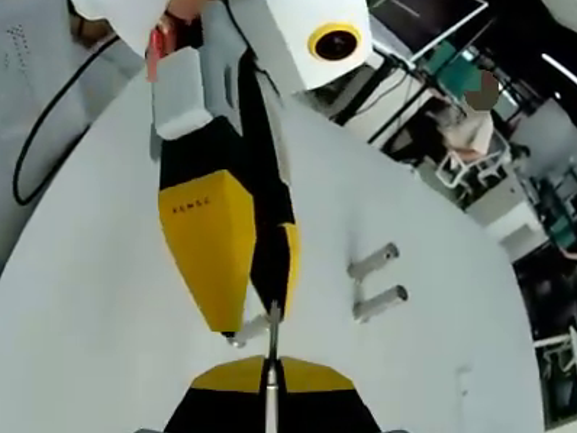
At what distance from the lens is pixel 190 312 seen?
23.1 cm

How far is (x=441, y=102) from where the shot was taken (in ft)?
6.624

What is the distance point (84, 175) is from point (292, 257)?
218 mm

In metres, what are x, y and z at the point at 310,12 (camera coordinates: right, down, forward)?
(0.013, -0.092, 0.118)

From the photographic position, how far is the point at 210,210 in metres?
0.095

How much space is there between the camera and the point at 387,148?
7.345 ft

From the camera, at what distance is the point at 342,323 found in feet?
1.029

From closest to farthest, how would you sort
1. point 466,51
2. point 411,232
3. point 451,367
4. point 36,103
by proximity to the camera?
point 36,103 < point 451,367 < point 411,232 < point 466,51

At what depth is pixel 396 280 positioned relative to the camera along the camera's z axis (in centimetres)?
41.1

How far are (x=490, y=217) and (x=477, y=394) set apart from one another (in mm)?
3134

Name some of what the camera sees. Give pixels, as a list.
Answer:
- thin silver metal cotter pin [273, 332]

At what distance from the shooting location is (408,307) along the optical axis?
1.288 ft

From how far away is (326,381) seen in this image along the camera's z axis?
87 millimetres

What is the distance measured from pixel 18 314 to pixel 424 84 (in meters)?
1.977

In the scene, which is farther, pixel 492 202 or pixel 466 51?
pixel 492 202

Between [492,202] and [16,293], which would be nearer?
[16,293]

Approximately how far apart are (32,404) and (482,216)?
370.0cm

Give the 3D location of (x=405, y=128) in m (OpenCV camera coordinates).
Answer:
(0.912, -0.678, 2.207)
